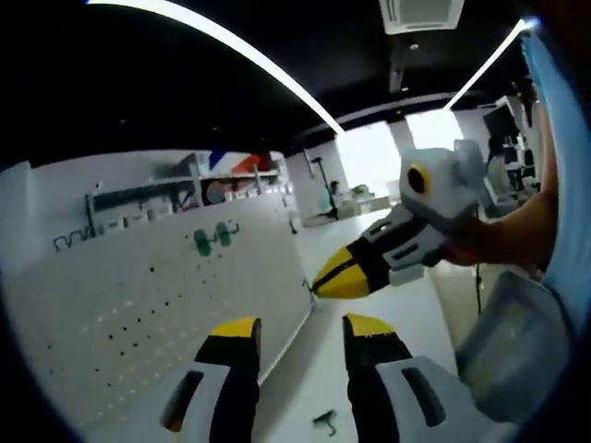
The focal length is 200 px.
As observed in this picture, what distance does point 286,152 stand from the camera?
526.7 centimetres

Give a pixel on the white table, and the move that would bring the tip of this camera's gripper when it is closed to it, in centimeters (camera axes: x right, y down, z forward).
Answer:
(406, 318), offset (26.2, 17.3, 25.8)

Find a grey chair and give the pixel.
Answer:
[517,341]

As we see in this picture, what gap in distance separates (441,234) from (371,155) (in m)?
5.556

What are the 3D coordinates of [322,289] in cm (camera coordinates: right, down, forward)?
(2.1, 5.6, 16.5)

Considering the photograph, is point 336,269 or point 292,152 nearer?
point 336,269

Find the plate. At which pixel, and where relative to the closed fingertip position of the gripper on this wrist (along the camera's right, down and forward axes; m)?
(138, 305), offset (-0.201, 0.051, 0.049)

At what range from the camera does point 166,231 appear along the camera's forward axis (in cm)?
23.7

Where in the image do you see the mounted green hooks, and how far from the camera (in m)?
(222,235), 0.335 m

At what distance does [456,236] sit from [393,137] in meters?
5.826

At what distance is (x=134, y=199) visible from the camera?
192.1 centimetres

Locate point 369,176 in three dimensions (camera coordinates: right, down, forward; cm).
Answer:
(193.7, -134.0, 500.9)

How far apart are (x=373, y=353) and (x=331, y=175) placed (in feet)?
17.700

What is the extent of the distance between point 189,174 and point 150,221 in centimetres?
284.5

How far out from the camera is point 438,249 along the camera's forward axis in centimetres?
13.7

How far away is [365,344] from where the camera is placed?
6.8cm

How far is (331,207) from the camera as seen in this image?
2508 millimetres

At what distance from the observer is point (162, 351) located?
178mm

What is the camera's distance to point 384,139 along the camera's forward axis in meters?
4.815

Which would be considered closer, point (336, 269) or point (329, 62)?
point (336, 269)

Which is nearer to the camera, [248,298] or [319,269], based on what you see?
[248,298]
